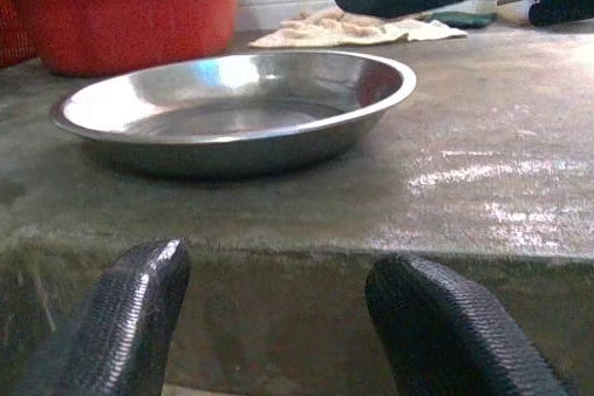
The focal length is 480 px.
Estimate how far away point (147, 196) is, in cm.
20.8
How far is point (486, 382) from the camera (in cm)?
6.1
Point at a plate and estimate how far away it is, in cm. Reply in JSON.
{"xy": [237, 111], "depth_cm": 30.2}
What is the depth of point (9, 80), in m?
0.51
